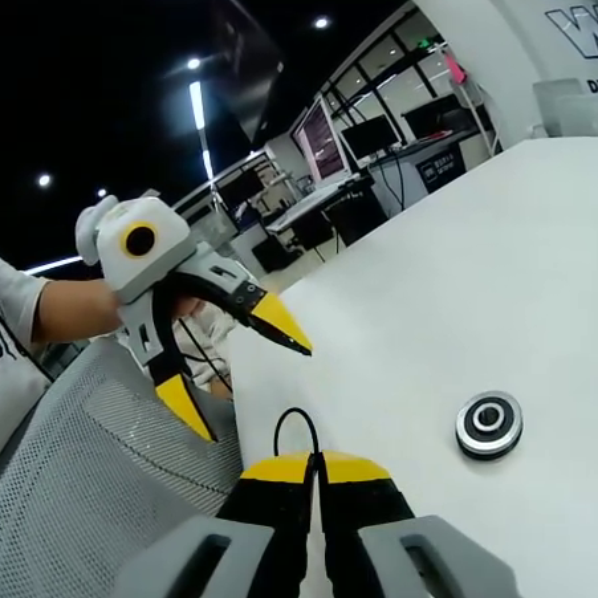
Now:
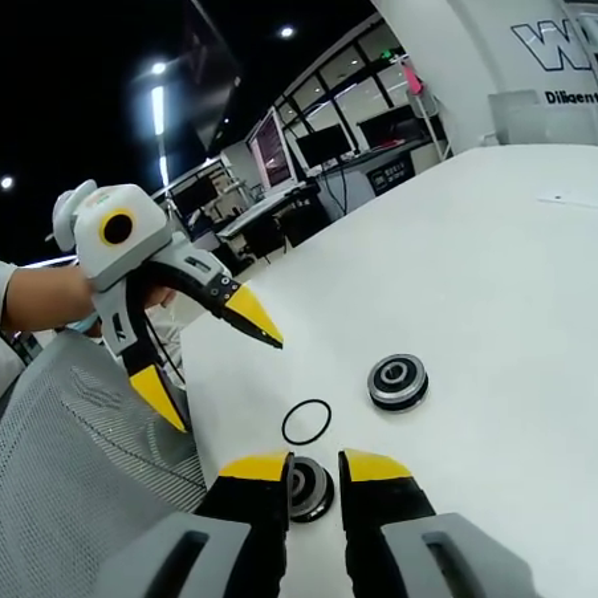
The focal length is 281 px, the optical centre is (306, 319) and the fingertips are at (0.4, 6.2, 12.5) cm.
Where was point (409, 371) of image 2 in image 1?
[505, 416]
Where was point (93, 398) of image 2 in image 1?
[128, 413]
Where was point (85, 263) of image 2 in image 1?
[110, 276]
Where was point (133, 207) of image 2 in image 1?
[154, 219]
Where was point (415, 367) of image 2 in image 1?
[512, 411]
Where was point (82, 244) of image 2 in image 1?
[106, 258]
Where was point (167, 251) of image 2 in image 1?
[192, 261]
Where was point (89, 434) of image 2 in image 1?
[123, 452]
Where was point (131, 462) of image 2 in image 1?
[172, 481]
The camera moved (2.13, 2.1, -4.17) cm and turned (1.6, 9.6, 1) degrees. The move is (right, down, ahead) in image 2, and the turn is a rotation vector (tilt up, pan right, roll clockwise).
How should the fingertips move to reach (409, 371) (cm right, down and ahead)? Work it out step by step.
Same point in image 1: (505, 416)
Lens distortion: too large to triangulate
Depth ≈ 18.1 cm
Right of the camera ≈ 7.0 cm
Down from the camera ≈ 3.6 cm
Offset = (right, down, depth) - fingertips = (7.0, 3.6, 18.1) - (0.4, 6.2, 12.5) = (6.6, -2.6, 5.6) cm
Between the fingers? no
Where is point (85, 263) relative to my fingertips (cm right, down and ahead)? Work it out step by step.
Same point in image 1: (110, 276)
Lens distortion: too large to triangulate
Depth ≈ 15.0 cm
Right of the camera ≈ -15.6 cm
Down from the camera ≈ -4.0 cm
Offset = (right, down, depth) - fingertips = (-15.6, -4.0, 15.0) - (0.4, 6.2, 12.5) = (-16.0, -10.2, 2.5) cm
Between the fingers? no
